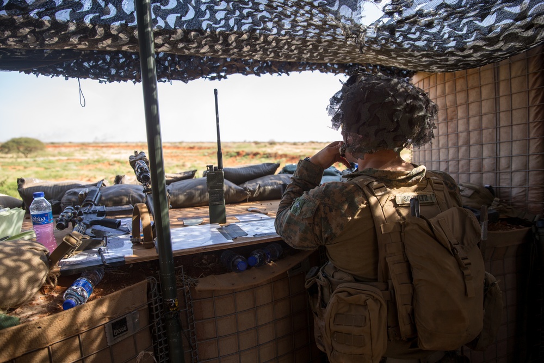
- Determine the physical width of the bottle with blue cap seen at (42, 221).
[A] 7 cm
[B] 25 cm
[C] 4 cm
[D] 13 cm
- [A] 7 cm
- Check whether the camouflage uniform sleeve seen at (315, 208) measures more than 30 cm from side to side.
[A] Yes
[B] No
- [B] No
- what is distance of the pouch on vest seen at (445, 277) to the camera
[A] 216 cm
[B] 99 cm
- [B] 99 cm
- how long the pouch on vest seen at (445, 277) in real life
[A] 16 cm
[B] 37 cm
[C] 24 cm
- [B] 37 cm
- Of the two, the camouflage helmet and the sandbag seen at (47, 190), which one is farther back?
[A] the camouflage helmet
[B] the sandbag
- [B] the sandbag
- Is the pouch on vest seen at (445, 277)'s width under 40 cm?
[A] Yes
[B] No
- [A] Yes
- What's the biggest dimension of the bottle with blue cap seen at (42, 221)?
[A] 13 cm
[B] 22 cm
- [B] 22 cm
